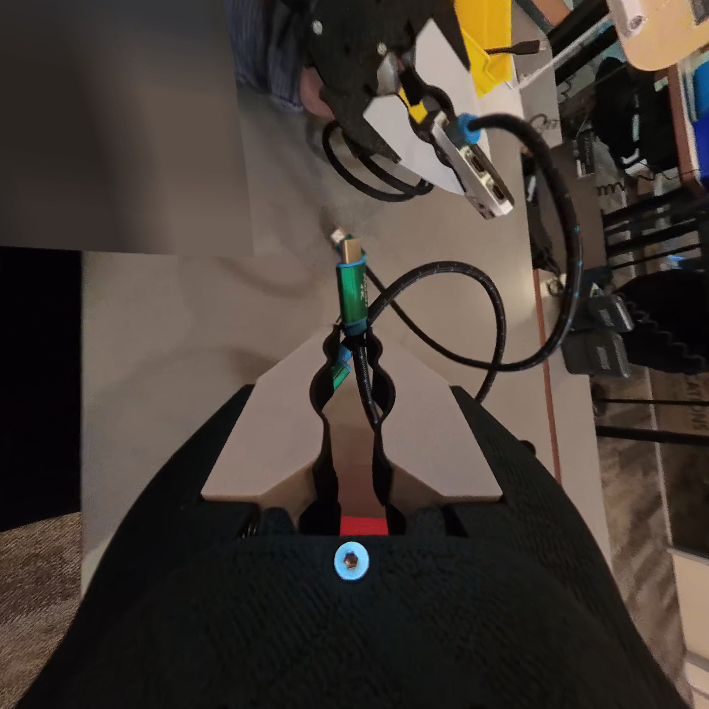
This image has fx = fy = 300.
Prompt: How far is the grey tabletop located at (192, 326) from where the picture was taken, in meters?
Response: 0.225

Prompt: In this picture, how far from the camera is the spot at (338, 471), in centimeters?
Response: 27.9

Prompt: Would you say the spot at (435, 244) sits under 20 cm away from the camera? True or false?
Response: False

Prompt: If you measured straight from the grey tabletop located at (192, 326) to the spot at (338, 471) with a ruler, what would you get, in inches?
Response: 7.0

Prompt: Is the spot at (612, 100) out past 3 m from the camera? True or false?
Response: False

